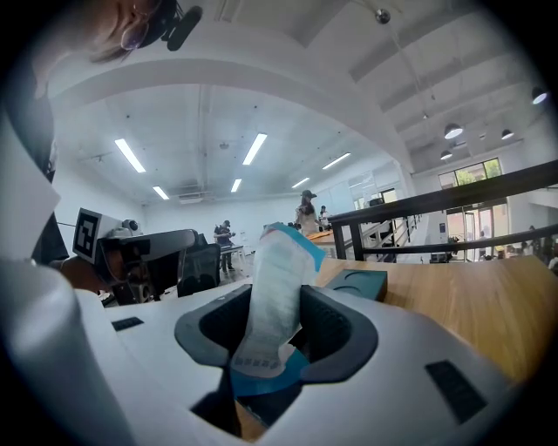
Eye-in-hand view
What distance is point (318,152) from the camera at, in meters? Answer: About 5.075 m.
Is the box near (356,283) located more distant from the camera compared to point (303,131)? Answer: No.
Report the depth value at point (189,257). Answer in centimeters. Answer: About 112.2 cm.
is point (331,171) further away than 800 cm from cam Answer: No.
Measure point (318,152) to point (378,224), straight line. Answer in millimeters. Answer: About 4585 mm.
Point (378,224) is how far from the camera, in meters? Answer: About 1.582 m.
